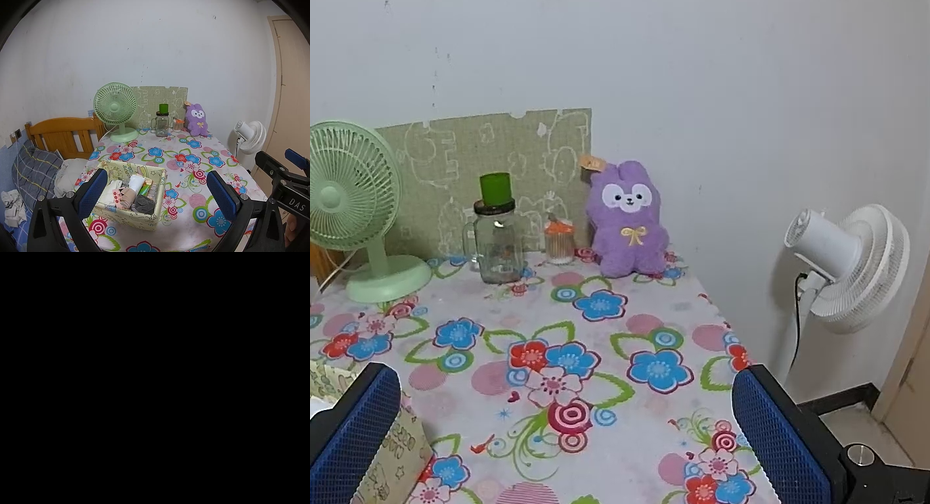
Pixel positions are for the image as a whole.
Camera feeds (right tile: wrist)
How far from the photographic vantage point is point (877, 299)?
0.67 meters

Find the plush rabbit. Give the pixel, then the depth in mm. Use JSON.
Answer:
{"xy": [631, 220], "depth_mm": 718}

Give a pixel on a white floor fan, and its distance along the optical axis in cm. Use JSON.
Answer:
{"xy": [851, 266], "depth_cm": 75.1}

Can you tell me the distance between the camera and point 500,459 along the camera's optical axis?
13.81 inches

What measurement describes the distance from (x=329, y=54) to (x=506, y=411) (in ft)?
2.48

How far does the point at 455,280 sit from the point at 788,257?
2.557 feet

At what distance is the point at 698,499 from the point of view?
314mm

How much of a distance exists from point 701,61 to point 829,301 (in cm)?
56.1

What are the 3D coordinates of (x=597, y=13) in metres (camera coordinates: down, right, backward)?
(-0.456, -0.030, -0.677)

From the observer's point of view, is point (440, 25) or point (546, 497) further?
point (440, 25)

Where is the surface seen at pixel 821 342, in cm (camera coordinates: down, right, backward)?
(27.2, 63.1, -111.9)

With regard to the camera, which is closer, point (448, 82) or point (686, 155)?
point (448, 82)

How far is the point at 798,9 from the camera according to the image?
730mm

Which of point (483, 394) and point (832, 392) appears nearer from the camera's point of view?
point (483, 394)

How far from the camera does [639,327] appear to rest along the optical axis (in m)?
0.58

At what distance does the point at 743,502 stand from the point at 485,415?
0.29m

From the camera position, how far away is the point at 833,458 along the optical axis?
69 mm

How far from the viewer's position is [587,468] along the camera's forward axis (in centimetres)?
34.9

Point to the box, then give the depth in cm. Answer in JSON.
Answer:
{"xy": [390, 484], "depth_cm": 26.3}

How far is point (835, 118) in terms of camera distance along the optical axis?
0.84m
